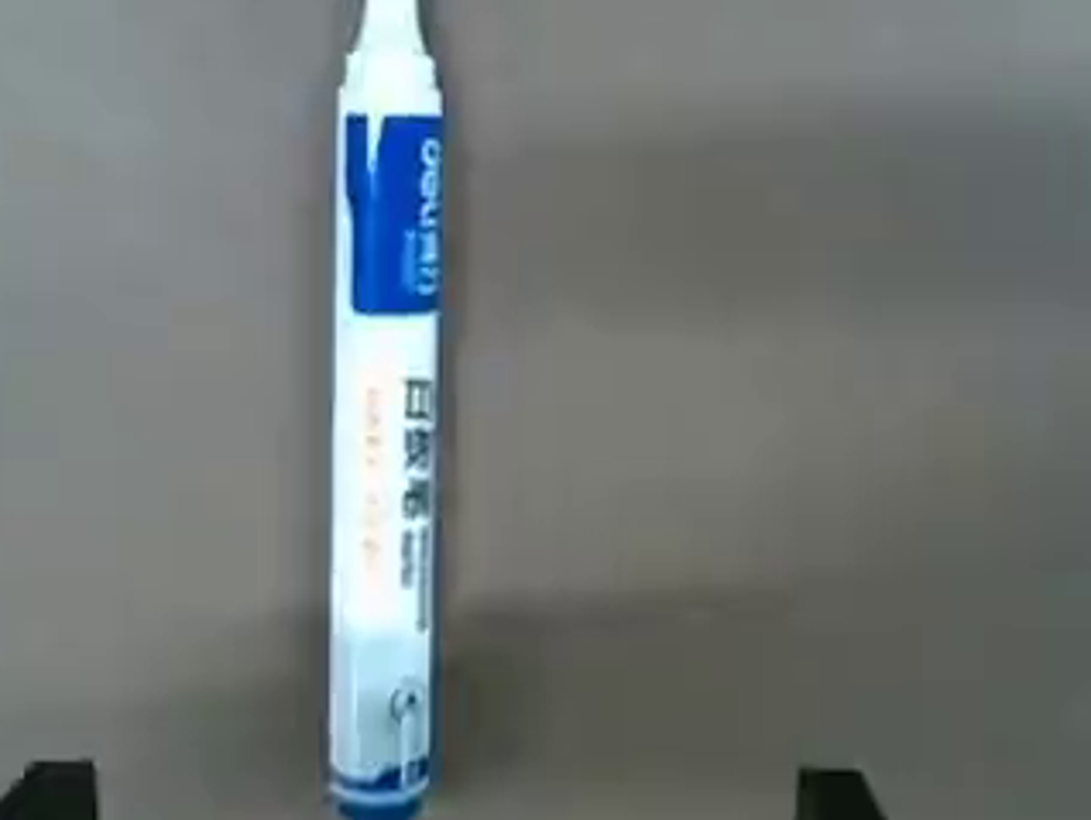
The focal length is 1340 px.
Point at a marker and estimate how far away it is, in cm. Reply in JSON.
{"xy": [385, 427], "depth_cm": 19.4}
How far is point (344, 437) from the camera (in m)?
0.192
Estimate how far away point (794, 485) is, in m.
0.203
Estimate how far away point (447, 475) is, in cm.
20.2
